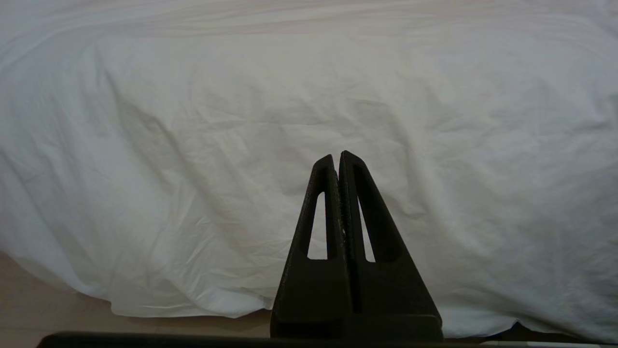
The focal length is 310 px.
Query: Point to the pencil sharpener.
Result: not in view
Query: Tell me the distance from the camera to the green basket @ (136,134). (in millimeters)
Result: not in this picture
